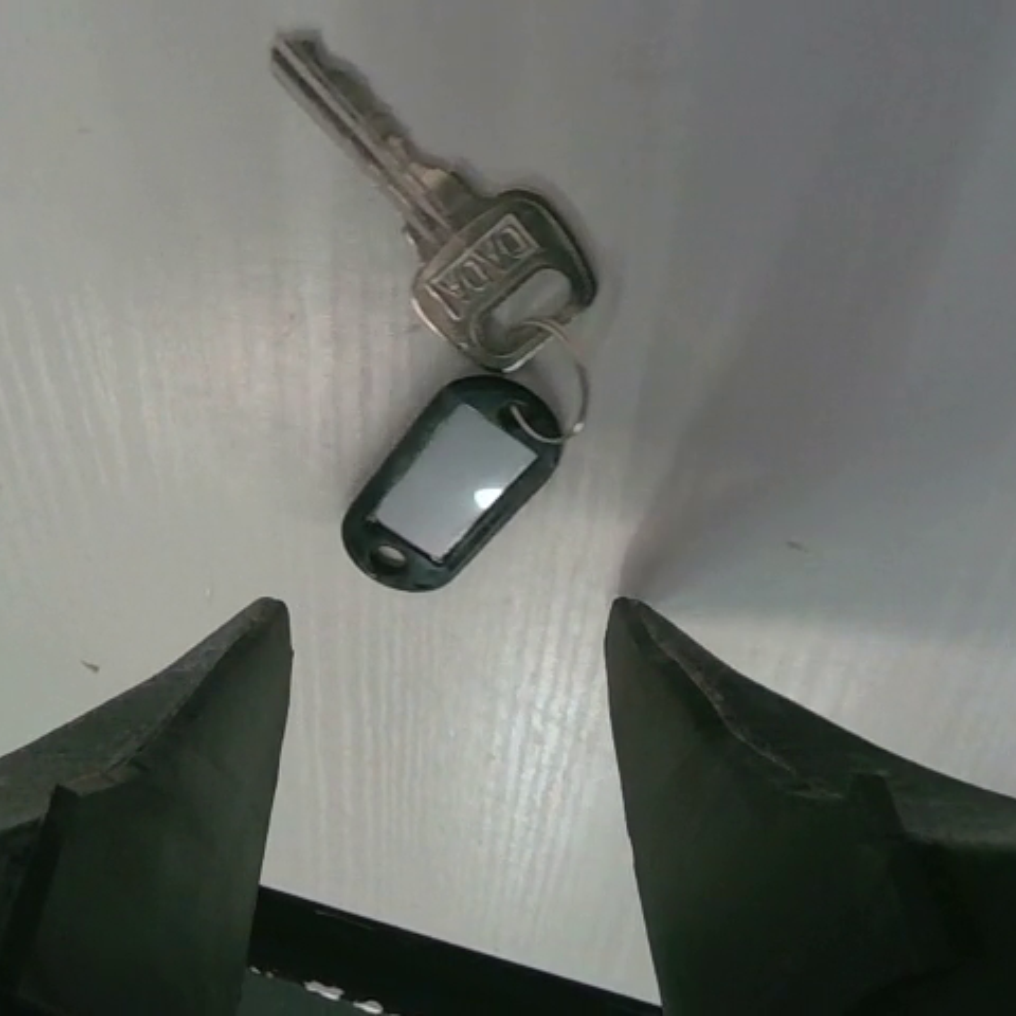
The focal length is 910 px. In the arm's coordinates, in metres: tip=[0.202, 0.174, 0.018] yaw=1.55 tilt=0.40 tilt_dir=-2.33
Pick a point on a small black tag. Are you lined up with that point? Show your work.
Small black tag: pixel (451, 483)
Going straight down, the gripper lands at: (458, 584)
Gap right in the image ≈ -0.001 m
Gap up in the image ≈ 0.019 m
Image right, in the arm's axes = (cos(yaw), sin(yaw)) = (cos(1.55), sin(1.55)) = (0.021, 1.000)
Image up, in the arm's axes = (-sin(yaw), cos(yaw)) = (-1.000, 0.021)
Move = gap right × image right + gap up × image up = -0.001 × (0.021, 1.000) + 0.019 × (-1.000, 0.021) = (-0.019, -0.001) m
Goal = tip + move = (0.202, 0.174) + (-0.019, -0.001) = (0.183, 0.173) m
Length of the move = √((-0.019)² + (-0.001)²) = 0.019 m
Lined up (within 0.02 m)? 0.019 < 0.02, so yes
